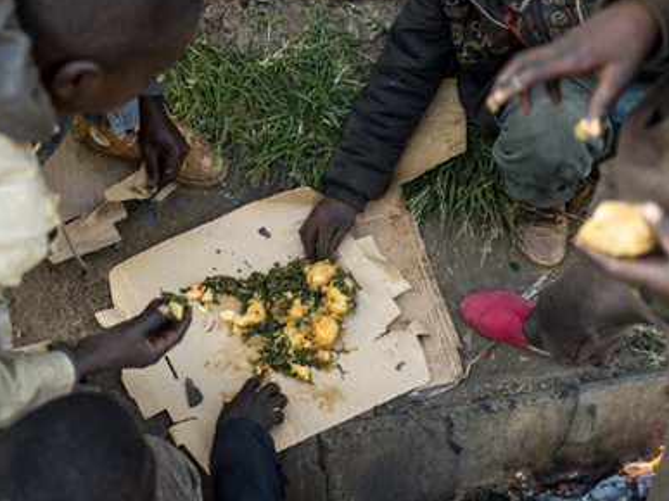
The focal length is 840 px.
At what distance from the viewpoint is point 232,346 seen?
2.95m

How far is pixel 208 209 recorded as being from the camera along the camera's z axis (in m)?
3.30

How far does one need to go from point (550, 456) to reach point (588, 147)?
110cm

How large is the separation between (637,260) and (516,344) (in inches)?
60.6

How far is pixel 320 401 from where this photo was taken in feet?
9.42

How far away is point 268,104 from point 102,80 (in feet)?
5.53

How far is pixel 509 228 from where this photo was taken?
11.0 ft

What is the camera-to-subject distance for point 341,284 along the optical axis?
305 centimetres

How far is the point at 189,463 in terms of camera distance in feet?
8.13

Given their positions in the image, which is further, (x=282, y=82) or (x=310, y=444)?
(x=282, y=82)

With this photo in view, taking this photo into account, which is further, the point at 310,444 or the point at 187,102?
the point at 187,102

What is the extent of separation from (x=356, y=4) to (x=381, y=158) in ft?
2.99

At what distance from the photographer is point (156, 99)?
2.95 m

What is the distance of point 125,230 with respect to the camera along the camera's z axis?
321 cm

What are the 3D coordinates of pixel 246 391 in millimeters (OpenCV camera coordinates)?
(-297, 474, 2805)

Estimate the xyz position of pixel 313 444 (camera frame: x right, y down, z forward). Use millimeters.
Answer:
(-71, 660, 2826)

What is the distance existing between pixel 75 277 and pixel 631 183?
6.70 ft

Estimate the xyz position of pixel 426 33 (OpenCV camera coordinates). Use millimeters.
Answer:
(322, -764, 3010)

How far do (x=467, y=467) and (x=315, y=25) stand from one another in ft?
6.30

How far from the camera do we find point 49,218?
1.72 meters

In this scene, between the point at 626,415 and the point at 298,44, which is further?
the point at 298,44
